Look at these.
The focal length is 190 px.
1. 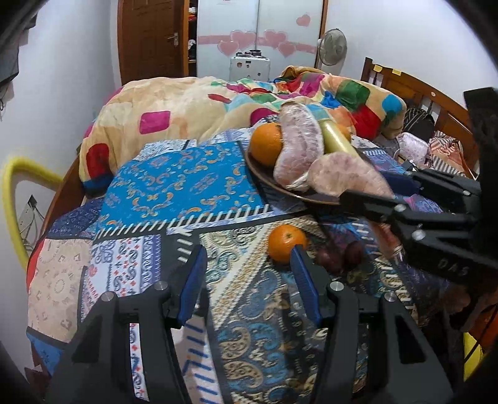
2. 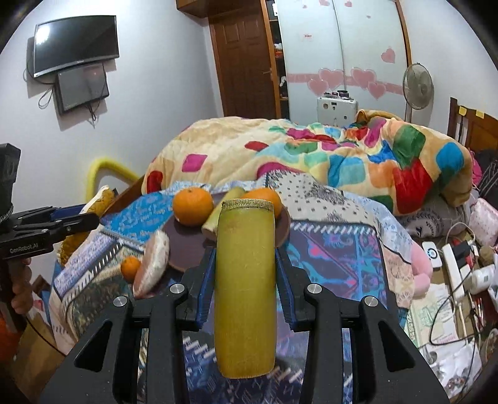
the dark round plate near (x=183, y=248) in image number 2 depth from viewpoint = 26.1 centimetres
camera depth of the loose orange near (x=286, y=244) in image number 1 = 14.4 centimetres
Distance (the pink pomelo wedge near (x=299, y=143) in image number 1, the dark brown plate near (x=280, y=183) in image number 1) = 4.9 centimetres
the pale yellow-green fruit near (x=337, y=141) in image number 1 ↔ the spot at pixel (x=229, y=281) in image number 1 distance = 19.4 centimetres
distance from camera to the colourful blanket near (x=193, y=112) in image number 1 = 47.4 centimetres
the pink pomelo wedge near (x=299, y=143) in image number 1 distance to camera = 19.7 centimetres
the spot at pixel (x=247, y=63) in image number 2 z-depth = 206.7 centimetres
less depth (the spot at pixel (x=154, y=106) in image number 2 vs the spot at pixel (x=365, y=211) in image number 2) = the spot at pixel (x=365, y=211) in image number 2
